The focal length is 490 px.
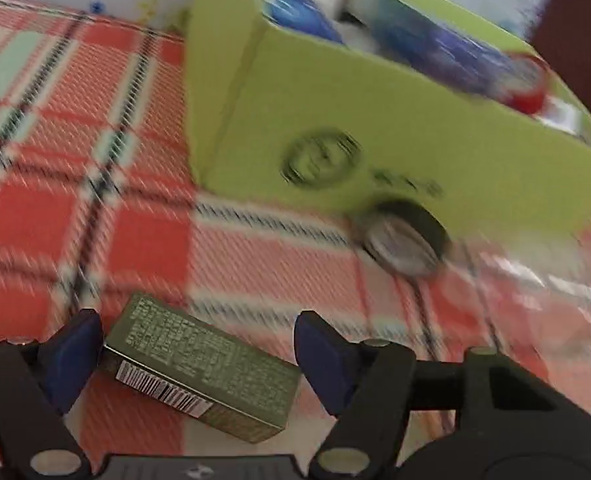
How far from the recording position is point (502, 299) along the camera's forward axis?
0.27m

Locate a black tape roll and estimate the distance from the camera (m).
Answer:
(402,240), 0.227 m

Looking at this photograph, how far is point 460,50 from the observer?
0.590 feet

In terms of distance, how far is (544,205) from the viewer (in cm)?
27.5

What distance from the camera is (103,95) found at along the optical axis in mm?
230

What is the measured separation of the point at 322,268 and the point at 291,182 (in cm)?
4.1

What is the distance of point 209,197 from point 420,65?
10.9cm

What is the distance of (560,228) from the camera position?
305 mm

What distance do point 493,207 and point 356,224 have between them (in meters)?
0.09

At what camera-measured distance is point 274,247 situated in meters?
0.21

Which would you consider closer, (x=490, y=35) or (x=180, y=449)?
(x=180, y=449)

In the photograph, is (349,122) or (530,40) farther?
(530,40)

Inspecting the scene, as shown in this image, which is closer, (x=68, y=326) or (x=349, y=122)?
(x=68, y=326)

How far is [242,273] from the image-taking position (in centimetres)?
19.9

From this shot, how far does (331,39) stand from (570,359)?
238 mm

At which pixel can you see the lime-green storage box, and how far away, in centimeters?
(402,132), 20.8 centimeters

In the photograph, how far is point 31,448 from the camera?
58 millimetres

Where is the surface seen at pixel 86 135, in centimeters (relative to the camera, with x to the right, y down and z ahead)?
(-9.6, -4.8, 20.7)

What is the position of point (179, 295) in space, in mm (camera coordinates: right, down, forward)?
(-43, 21, 179)

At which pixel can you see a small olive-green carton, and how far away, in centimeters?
(199, 371), 13.8 centimeters
